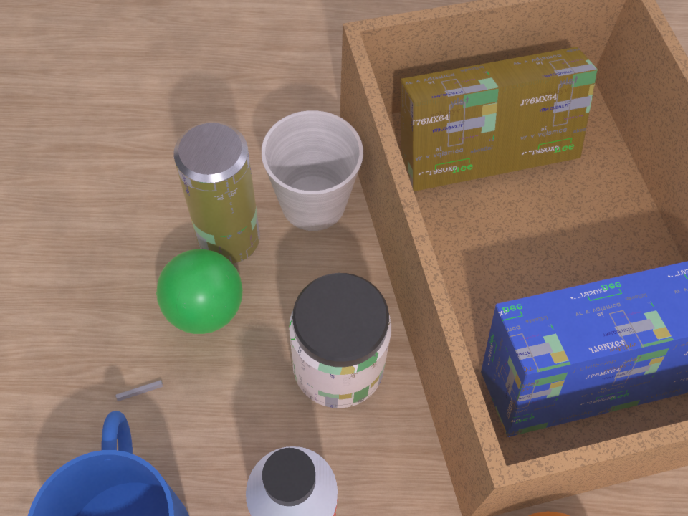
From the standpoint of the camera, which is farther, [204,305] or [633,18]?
[633,18]

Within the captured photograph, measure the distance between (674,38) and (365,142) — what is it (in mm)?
263

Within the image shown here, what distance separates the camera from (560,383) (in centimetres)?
56.0

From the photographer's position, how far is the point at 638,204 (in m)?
0.722

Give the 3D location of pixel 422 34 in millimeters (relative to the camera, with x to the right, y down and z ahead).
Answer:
(65, -185, 676)

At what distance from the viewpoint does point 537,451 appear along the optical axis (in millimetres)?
617

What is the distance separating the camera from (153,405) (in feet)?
2.068

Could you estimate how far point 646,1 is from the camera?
0.677 metres

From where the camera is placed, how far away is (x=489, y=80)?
662 mm

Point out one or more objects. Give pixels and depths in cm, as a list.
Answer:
- can [218, 189]: 58.2 cm
- cup [312, 166]: 71.7 cm

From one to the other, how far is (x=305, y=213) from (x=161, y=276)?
5.05 inches

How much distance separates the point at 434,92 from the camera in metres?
0.654

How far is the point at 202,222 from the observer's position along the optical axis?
62.8 centimetres

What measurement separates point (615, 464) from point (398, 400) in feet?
0.574

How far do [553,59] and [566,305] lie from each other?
0.229m

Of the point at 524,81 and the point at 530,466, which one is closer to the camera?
the point at 530,466

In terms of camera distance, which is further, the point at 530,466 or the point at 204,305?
the point at 204,305

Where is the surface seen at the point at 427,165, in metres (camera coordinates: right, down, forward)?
(0.071, -0.079, 0.693)
